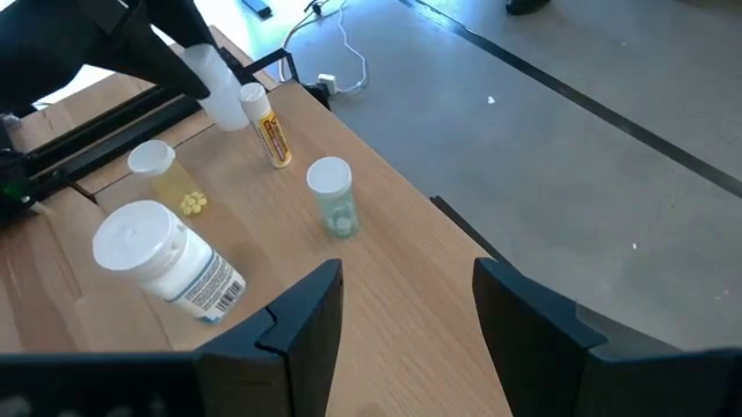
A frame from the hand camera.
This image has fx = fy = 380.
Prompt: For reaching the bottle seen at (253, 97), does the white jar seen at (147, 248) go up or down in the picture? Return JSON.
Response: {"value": "up"}

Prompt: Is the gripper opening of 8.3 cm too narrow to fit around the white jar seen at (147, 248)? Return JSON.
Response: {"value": false}

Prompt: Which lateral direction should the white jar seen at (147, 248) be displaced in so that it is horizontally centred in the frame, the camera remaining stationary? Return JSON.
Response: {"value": "right"}

